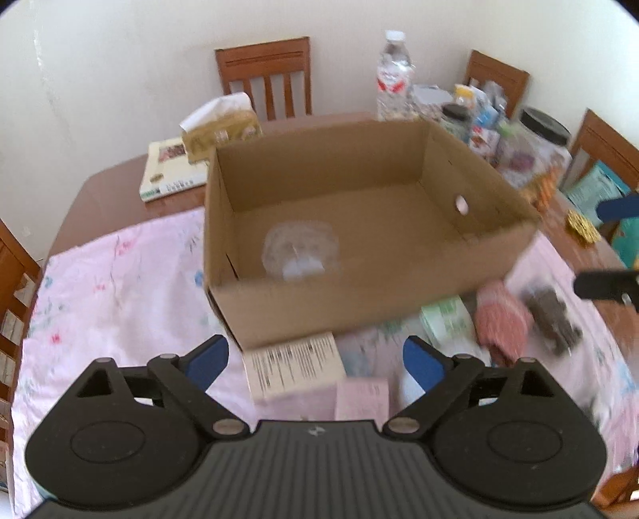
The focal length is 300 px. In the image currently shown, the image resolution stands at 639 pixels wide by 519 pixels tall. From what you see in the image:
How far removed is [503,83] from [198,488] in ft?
5.00

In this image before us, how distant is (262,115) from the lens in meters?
1.16

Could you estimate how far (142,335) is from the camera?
0.884ft

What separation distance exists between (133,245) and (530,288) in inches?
19.35

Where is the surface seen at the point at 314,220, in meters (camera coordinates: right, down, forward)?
(-0.001, -0.061, 0.375)

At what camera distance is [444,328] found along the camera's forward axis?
0.816 feet

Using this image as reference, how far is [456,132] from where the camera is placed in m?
0.48

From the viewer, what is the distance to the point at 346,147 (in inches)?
13.95

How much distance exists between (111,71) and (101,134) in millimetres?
307

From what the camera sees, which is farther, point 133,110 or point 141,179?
point 133,110

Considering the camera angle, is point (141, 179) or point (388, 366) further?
point (141, 179)

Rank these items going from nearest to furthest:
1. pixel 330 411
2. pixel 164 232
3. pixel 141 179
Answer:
pixel 330 411, pixel 164 232, pixel 141 179

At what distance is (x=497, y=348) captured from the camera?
8.40 inches

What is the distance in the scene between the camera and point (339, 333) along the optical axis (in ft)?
0.86

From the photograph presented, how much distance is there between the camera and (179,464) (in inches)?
1.75

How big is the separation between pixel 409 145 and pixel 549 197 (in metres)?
0.27

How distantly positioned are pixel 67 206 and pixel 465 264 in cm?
177.0

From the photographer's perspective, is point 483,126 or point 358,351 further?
point 483,126

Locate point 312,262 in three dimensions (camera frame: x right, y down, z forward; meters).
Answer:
(-0.003, -0.006, 0.302)

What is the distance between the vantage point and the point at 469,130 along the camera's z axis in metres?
0.45

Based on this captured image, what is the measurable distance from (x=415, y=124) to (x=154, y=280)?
1.262 ft

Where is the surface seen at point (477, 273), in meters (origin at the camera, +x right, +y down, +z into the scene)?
(0.146, 0.004, 0.242)

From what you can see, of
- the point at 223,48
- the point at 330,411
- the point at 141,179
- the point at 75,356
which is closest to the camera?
the point at 330,411
